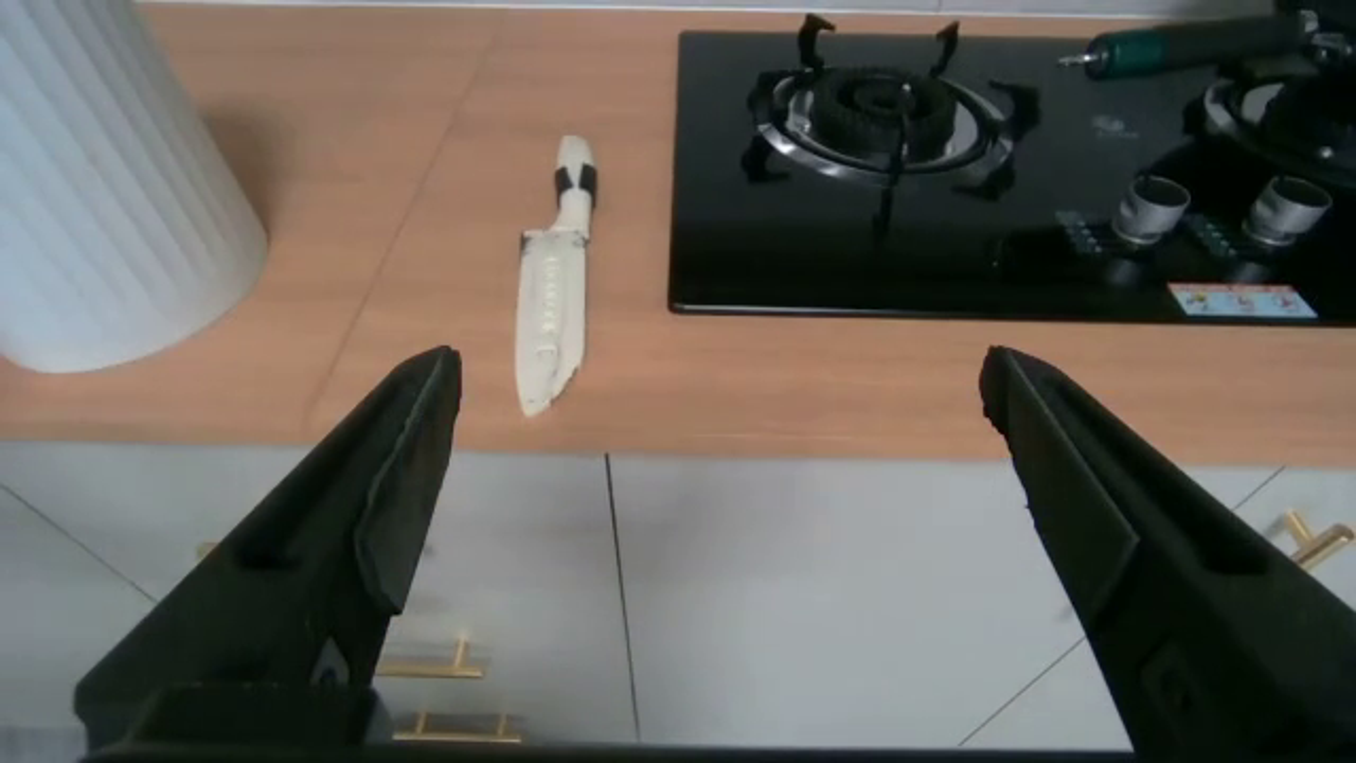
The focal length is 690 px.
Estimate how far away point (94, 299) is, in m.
0.352
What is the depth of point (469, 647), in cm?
63.3
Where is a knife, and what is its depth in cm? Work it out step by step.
Position in the image: (547, 352)
Edges: (519, 273), (584, 279)
Apparent size = √((584 - 519)² + (279 - 273)²) = 65 px
Physical size ≈ 3.9 cm
Depth = focal length · physical size / apparent size = 690 · 3.9 / 65 = 41.4 cm
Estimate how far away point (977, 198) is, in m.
0.491
